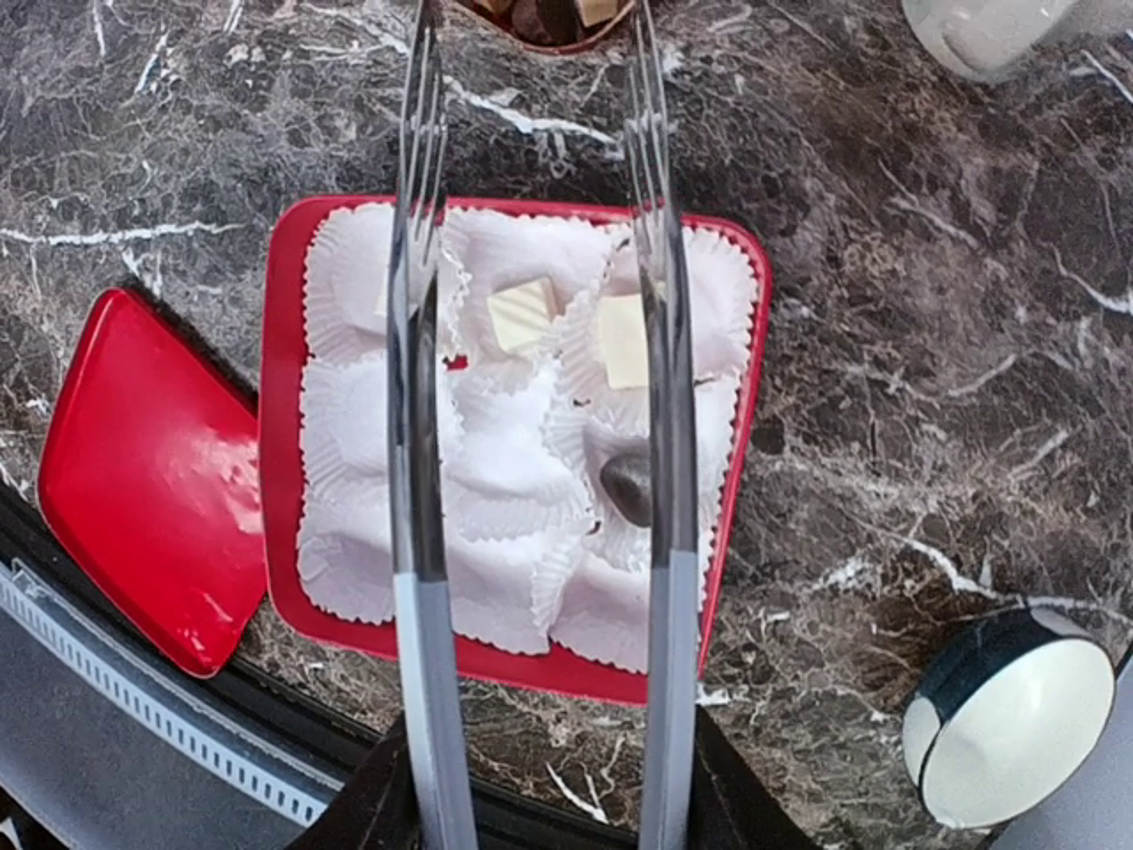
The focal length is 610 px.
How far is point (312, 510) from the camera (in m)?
0.264
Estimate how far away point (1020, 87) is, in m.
0.198
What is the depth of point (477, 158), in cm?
24.7
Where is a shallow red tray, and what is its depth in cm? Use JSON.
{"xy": [147, 470], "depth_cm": 30.3}
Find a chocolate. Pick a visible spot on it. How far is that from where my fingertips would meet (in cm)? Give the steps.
Where the fingertips would meet: at (552, 734), depth ≈ 9.4 cm
Chocolate: at (627, 479), depth ≈ 24.2 cm
Forward = object depth − fingertip depth = 24.2 − 9.4 = 14.8 cm
Right of the fingertips ≈ 3.1 cm
Down from the fingertips ≈ -3.1 cm
Total distance = √(forward² + right² + down²) = √(14.8² + 3.1² + (-3.1)²) = 15.4 cm
